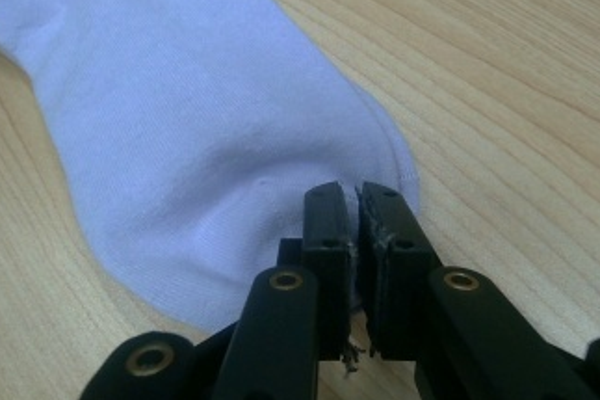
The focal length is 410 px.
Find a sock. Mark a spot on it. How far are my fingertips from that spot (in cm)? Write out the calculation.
Where the fingertips would meet: at (341, 224), depth ~ 11.2 cm
Sock: at (207, 118), depth ~ 10.1 cm
Ahead = object depth - fingertip depth = 10.1 - 11.2 = -1.1 cm
Right of the fingertips ~ -3.4 cm
Down from the fingertips ~ -2.7 cm
Distance = sqrt(ahead**2 + right**2 + down**2) = sqrt((-1.1)**2 + (-3.4)**2 + (-2.7)**2) = 4.5 cm
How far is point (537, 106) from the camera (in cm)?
13.1
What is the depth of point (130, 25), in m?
0.124
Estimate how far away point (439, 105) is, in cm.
13.2
